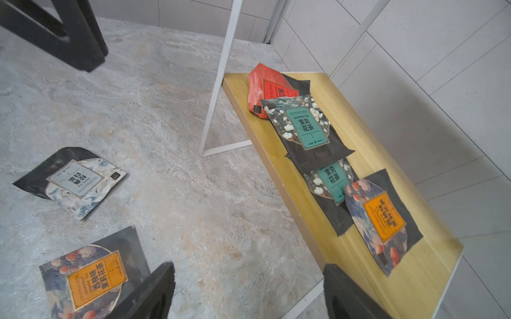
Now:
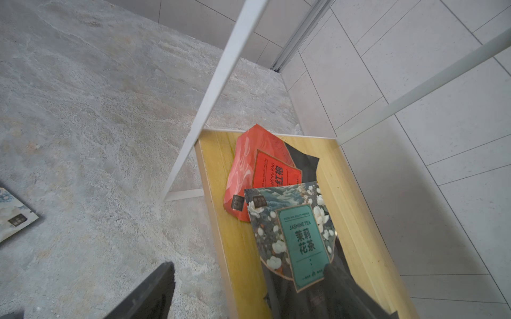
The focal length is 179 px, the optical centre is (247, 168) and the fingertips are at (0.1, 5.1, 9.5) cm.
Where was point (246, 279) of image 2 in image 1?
[272, 147]
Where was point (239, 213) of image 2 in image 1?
[260, 114]
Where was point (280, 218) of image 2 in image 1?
[286, 113]
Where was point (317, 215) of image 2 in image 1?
[313, 112]
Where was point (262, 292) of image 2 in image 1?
[283, 152]
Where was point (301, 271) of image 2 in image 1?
[306, 140]
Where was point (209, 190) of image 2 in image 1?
[238, 104]
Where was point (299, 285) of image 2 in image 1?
[306, 147]
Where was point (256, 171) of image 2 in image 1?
[266, 92]
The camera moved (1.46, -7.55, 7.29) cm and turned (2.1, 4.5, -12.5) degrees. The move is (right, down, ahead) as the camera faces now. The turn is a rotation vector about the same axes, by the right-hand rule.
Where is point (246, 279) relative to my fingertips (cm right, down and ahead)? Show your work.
Match in image 1: (272, 147)
Lens distortion: small
Without the rotation = (272, 147) rotated by (-2.1, -4.5, 12.5) degrees = (261, 158)
Disparity in y = 158 - 279 = -121 px
Pixels from centre = 158 - 168 = -10 px
Depth = (focal length * move down - pixels from centre * move ahead) / disparity = (179 * (-7.55) - (-10) * 7.29) / (-121) = (-1351.45 - (-72.9)) / (-121) = -1278.55 / (-121) = 10.6 cm
Right of the camera: about -0.1 cm
Down from the camera: about 6.1 cm
From the fingertips = (right, down, depth) - fingertips = (-0.1, 6.1, 10.6) - (0.1, 5.1, 9.5) = (-0.2, 1.0, 1.1) cm
Between the fingers? maybe
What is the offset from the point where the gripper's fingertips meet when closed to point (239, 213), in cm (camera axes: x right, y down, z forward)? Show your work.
Match in image 1: (260, 114)
Lens distortion: small, but non-square pixels can throw off triangulation
Depth: about 12.7 cm
Right of the camera: about -0.6 cm
Down from the camera: about 2.9 cm
From the fingertips = (right, down, depth) - fingertips = (-0.6, 2.9, 12.7) - (0.1, 5.1, 9.5) = (-0.7, -2.2, 3.2) cm
Between the fingers? no
